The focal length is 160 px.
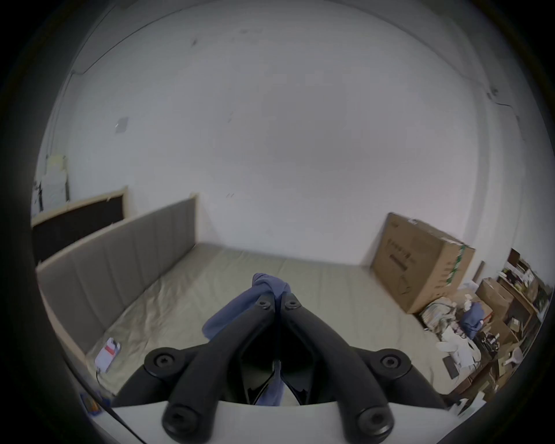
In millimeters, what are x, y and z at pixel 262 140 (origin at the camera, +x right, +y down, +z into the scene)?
(-107, -567, 1036)

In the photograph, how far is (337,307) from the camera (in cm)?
77.1

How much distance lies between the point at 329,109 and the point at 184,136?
1.10 m

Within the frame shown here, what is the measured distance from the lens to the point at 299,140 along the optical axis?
102.0cm

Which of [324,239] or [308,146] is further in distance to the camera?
[324,239]

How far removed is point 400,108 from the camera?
0.84 m

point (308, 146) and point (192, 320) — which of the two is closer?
point (192, 320)

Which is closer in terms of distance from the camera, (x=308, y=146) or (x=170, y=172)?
(x=308, y=146)

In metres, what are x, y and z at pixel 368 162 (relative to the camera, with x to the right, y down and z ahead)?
(0.662, -0.439, 1.022)

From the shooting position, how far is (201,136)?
1.04 m

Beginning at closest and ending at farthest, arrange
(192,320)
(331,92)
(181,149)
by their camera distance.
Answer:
(192,320) → (331,92) → (181,149)

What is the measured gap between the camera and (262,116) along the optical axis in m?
0.98

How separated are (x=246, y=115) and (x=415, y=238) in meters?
1.40

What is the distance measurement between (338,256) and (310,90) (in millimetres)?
1290

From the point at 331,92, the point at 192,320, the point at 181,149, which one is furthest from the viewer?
the point at 181,149

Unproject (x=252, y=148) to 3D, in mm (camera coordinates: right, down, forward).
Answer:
(-174, -516, 1056)

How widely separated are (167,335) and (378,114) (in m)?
1.76

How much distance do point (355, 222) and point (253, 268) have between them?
81.8cm

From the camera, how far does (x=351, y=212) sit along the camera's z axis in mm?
1148

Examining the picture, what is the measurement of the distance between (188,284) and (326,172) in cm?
110.9

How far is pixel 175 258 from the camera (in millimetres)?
898

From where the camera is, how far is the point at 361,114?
0.91 metres

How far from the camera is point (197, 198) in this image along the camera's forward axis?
1.16 metres
